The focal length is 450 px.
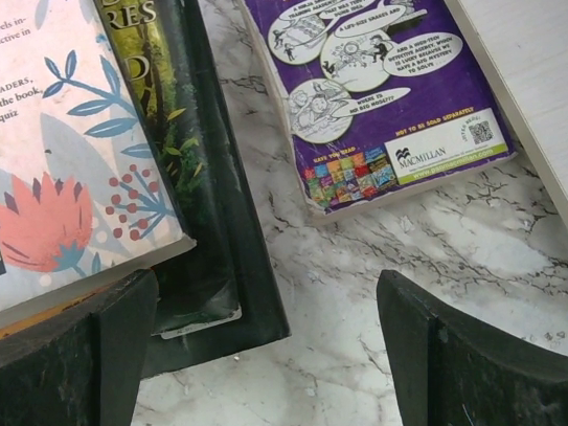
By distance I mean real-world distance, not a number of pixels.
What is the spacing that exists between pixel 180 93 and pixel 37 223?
0.271 ft

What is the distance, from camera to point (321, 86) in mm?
288

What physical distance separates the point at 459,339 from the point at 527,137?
7.17 inches

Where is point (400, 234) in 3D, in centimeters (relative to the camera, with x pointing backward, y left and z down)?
(-29.2, -7.5, 1.4)

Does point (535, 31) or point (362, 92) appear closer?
point (535, 31)

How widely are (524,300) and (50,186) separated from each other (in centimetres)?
26.5

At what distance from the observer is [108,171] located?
0.456 feet

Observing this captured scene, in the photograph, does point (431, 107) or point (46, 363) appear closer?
point (46, 363)

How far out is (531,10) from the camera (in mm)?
235

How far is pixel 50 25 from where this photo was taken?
0.15 m

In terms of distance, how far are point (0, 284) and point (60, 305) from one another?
0.057 ft

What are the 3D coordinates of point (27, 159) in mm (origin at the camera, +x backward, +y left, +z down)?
(-139, 79, -16)

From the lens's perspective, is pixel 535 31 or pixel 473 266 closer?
pixel 535 31

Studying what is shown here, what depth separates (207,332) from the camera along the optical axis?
187 millimetres

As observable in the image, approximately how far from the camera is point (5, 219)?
0.444 feet

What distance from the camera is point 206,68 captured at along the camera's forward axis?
20.0 cm

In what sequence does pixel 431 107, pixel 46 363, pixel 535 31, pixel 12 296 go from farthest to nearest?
pixel 431 107, pixel 535 31, pixel 12 296, pixel 46 363

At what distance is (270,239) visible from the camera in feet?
1.00

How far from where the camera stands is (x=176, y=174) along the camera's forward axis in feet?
0.61

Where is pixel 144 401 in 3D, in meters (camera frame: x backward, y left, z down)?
(-0.302, 0.094, 0.127)

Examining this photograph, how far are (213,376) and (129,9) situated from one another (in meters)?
0.22

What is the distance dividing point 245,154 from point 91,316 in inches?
8.94

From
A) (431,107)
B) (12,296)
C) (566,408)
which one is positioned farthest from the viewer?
(431,107)
